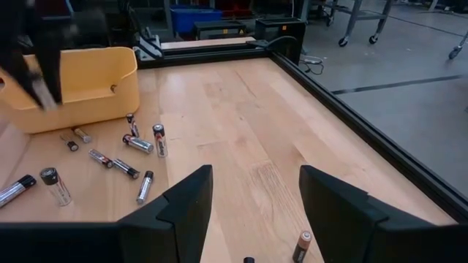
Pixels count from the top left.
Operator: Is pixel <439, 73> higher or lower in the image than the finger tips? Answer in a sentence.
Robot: In the image, pixel <439, 73> appears higher than the finger tips.
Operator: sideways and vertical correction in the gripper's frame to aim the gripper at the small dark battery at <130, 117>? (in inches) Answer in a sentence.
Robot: To line the gripper up with the small dark battery at <130, 117> in its own frame, it should move 6.4 inches to the left and 1.8 inches down.
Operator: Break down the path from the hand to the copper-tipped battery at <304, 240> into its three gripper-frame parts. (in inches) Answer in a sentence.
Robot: It's 2.0 inches to the right, 4.2 inches down and 2.6 inches forward.
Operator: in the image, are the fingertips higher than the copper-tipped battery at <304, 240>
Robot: Yes.
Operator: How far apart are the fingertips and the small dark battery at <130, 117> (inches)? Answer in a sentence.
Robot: Distance is 11.3 inches.
